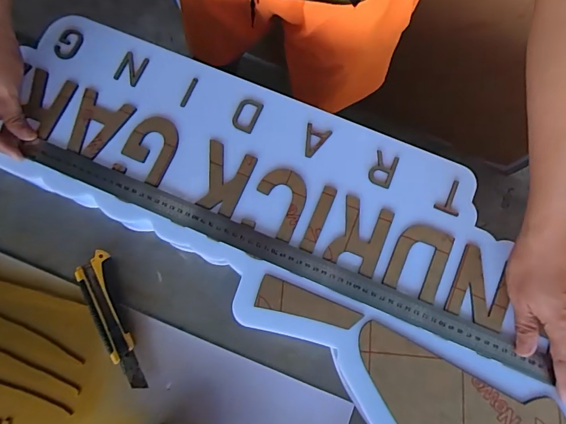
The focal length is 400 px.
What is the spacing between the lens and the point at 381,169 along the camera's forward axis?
47.5 centimetres

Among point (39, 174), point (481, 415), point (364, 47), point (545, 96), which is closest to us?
point (545, 96)

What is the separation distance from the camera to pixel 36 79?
0.497 meters

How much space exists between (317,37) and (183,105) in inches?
9.99

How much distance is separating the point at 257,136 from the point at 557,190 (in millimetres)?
316

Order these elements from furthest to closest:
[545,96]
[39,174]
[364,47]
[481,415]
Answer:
1. [364,47]
2. [39,174]
3. [481,415]
4. [545,96]

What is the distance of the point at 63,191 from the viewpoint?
18.81 inches

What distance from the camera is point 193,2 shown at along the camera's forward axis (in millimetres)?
682

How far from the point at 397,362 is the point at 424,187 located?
0.660 ft

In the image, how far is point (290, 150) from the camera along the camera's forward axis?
1.574 ft

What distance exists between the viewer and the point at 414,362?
1.390ft

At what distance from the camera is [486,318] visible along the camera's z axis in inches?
17.17

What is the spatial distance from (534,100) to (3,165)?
0.589m

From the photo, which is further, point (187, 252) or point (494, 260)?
point (187, 252)

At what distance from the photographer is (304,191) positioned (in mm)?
468

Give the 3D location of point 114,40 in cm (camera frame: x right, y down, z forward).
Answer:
(-21.8, -22.1, 51.1)

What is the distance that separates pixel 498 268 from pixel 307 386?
0.859ft

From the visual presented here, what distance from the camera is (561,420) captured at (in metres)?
0.411

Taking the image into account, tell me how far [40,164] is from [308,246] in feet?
1.119

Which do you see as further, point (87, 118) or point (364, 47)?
point (364, 47)

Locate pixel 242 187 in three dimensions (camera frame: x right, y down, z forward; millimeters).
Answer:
(-48, -29, 471)

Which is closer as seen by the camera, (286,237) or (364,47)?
(286,237)

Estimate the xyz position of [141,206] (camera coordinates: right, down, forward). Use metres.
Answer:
(-0.164, -0.006, 0.459)
